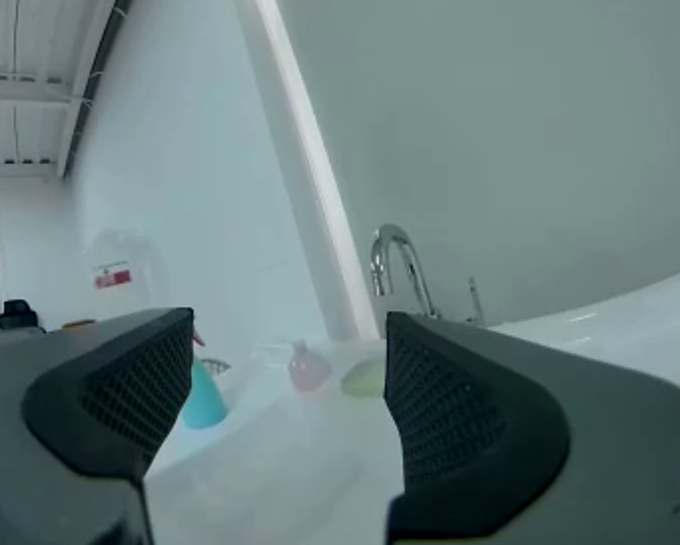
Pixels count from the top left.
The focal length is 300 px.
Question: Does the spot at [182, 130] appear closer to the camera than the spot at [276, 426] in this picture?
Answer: no

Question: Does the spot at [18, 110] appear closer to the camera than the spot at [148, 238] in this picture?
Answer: no

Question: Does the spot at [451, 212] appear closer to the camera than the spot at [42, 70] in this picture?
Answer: yes

